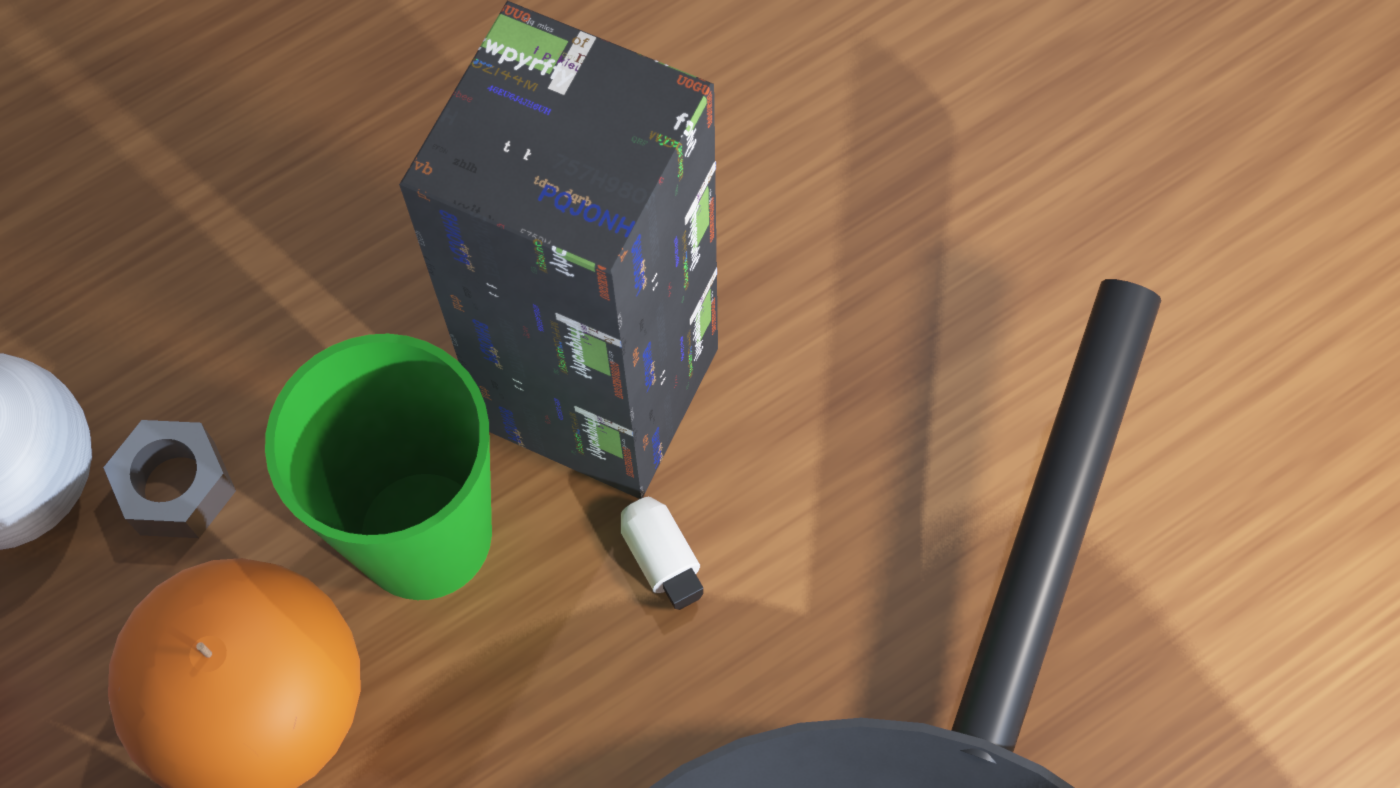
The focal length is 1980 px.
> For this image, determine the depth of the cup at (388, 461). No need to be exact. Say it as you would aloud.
seventy-three centimetres
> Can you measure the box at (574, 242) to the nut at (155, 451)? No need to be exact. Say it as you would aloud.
twenty-five centimetres
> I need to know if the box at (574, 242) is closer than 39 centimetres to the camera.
no
